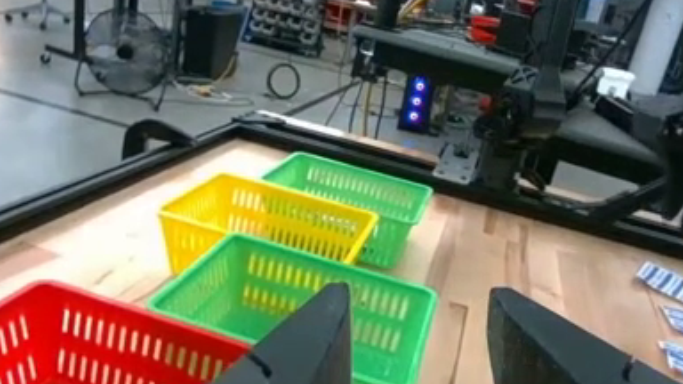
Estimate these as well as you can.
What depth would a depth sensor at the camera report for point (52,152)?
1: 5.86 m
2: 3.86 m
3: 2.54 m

3

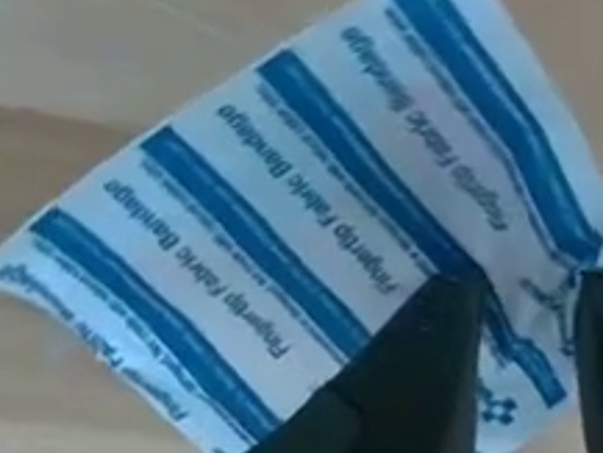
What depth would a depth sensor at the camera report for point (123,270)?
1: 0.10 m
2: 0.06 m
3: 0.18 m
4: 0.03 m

1

